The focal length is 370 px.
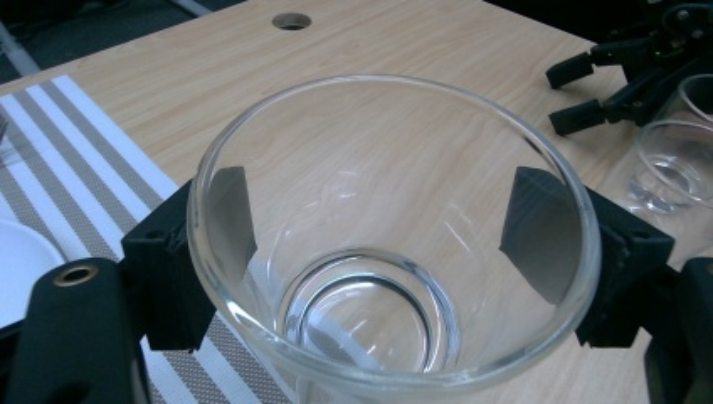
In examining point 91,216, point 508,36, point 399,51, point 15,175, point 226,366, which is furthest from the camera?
point 508,36

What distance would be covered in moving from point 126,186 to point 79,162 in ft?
0.174

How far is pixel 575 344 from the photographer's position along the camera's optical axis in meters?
0.219

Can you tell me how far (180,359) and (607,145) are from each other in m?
0.386

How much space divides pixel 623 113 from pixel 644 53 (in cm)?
6.9

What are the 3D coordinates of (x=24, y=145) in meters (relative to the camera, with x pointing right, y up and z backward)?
(-0.278, 0.047, -0.303)

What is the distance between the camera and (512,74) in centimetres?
40.9

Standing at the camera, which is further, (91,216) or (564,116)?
(564,116)

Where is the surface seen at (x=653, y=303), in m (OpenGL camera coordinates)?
(0.059, -0.020, -0.072)

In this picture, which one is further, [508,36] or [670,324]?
[508,36]

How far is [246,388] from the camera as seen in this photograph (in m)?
0.196

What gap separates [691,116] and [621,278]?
24.8 centimetres

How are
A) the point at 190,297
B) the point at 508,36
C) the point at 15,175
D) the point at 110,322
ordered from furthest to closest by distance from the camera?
1. the point at 508,36
2. the point at 15,175
3. the point at 190,297
4. the point at 110,322

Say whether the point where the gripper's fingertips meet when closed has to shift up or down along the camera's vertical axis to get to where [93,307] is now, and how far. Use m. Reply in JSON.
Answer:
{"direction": "down", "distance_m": 0.022}

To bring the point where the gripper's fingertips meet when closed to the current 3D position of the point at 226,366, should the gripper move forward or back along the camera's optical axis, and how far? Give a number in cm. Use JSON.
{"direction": "forward", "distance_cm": 9.4}

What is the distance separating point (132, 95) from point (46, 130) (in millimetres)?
76

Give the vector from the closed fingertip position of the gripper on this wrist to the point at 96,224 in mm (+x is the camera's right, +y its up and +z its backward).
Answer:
(-189, -21, -149)

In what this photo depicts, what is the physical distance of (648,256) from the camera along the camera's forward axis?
71 mm

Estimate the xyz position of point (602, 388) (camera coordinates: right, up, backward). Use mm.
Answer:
(139, -105, -204)

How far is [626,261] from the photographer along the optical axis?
7.1 centimetres

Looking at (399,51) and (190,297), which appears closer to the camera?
(190,297)

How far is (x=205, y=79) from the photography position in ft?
1.232

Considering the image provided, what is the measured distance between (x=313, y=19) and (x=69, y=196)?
34.5 centimetres

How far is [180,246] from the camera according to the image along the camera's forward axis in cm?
7.3

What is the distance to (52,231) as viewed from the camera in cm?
25.2

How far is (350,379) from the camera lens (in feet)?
0.186

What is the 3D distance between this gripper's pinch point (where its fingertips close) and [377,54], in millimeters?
355
